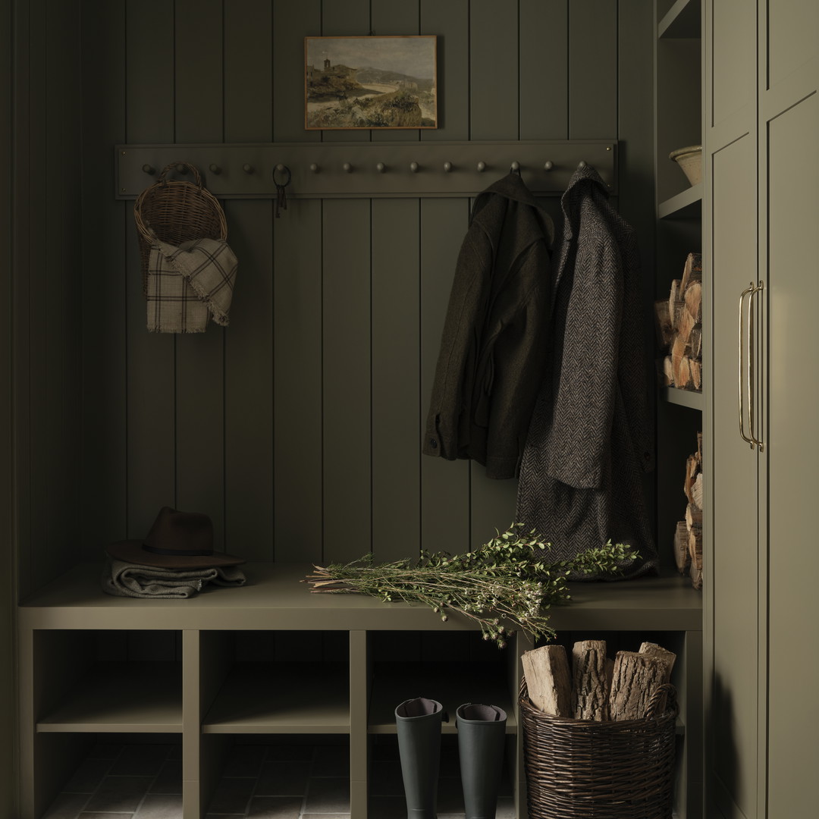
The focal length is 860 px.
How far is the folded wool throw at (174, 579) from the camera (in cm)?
224.8
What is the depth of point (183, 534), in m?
2.33
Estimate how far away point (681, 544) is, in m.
2.42
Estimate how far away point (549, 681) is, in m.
1.93
